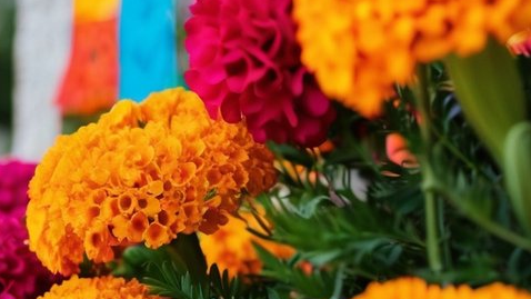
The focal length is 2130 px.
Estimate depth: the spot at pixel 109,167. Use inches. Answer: ~31.6 in.
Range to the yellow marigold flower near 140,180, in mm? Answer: ~800 mm.
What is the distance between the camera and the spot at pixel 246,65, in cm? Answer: ~74.6 cm.
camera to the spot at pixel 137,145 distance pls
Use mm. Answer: ~805 mm.
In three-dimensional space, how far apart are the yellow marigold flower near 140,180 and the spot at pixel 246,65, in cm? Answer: ~7.6 cm.
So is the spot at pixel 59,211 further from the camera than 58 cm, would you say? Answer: Yes.
